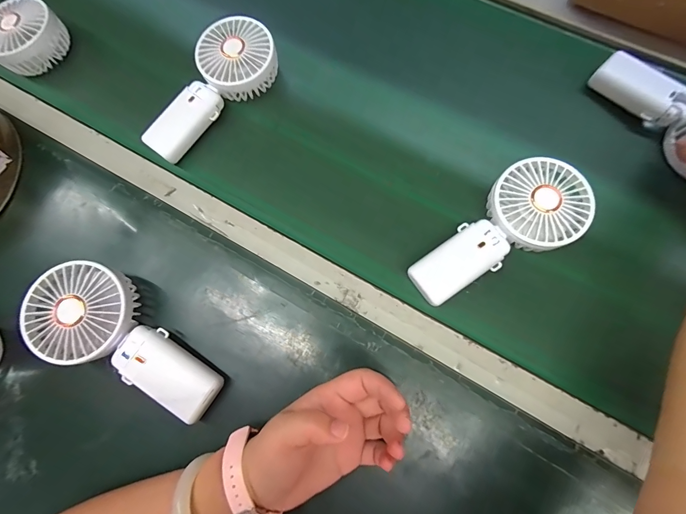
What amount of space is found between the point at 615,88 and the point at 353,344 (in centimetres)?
40.2

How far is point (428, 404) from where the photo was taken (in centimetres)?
31.9

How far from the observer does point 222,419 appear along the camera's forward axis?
328mm

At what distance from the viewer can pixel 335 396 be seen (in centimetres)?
27.2

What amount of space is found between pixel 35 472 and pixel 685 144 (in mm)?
672

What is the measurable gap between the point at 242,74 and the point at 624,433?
506mm

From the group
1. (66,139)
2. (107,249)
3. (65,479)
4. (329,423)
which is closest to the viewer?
(329,423)

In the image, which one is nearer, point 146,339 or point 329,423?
point 329,423

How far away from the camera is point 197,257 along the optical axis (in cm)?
35.3

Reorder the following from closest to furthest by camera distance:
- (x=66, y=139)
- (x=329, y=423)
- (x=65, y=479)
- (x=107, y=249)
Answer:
(x=329, y=423) → (x=65, y=479) → (x=107, y=249) → (x=66, y=139)

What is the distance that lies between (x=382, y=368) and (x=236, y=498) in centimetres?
15.0

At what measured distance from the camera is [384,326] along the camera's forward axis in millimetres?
344

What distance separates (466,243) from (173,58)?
1.742ft

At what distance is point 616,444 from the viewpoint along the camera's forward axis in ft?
1.041

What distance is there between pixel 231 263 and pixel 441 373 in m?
0.224

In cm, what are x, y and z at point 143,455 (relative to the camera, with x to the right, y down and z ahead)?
(-17.6, 17.5, 31.1)

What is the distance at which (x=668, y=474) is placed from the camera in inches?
9.18

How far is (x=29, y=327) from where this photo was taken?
0.294 metres

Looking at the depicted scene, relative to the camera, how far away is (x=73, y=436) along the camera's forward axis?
0.312m

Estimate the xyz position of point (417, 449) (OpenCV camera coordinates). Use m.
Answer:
(0.063, 0.166, 0.312)

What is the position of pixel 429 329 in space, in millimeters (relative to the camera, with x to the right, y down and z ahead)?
(82, 68, 341)

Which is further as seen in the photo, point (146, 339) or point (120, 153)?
point (120, 153)
